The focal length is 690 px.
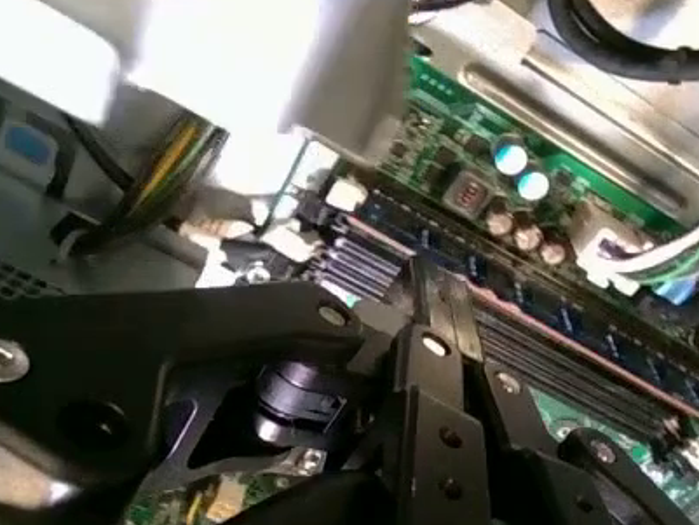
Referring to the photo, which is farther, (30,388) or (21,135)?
(21,135)

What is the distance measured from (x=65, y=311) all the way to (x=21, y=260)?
12.2 cm

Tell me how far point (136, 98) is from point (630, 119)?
14.1 cm

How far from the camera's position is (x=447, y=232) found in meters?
0.191

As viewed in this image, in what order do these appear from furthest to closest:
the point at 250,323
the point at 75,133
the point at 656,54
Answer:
the point at 75,133
the point at 656,54
the point at 250,323

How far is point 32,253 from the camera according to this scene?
19.6 centimetres

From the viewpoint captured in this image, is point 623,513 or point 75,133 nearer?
point 623,513

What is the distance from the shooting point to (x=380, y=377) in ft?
0.361

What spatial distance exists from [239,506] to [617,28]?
203 mm

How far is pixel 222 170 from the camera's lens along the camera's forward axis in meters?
0.210

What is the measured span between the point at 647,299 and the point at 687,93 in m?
0.060

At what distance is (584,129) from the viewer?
19.8 cm

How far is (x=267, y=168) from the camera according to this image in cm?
20.9

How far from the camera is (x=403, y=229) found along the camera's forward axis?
183mm

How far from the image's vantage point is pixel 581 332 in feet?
0.617

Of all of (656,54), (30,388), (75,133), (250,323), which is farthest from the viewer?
(75,133)

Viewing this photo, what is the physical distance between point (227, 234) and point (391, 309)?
0.087 meters

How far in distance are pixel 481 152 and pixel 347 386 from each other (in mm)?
105

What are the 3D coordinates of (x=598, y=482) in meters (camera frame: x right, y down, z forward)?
(0.040, 0.035, 0.105)

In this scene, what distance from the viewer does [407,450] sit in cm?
8.3

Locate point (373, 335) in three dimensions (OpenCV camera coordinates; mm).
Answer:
(4, 13, 122)

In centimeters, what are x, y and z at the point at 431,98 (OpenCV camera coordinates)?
(2.2, -4.4, 18.7)
